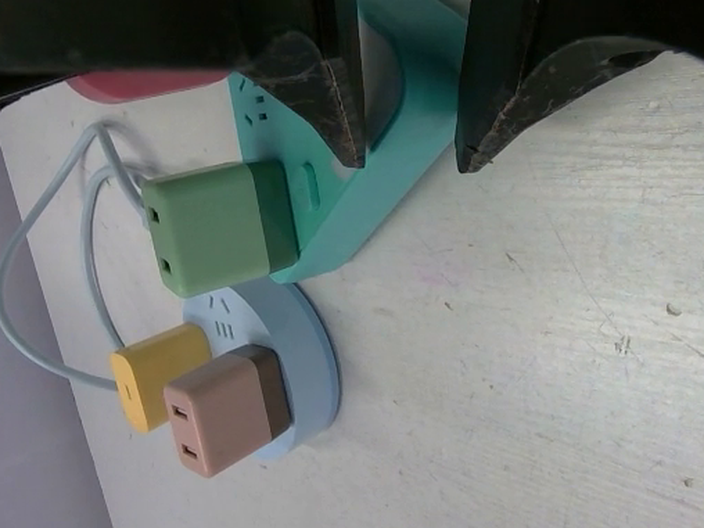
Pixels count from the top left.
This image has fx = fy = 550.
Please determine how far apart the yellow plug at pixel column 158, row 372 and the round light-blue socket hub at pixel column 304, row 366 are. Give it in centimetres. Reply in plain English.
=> It comes to 7.9 centimetres.
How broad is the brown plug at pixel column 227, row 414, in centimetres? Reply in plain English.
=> That'd be about 5.1 centimetres.
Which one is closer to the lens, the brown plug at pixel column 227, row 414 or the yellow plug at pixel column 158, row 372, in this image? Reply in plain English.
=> The brown plug is nearer the lens.
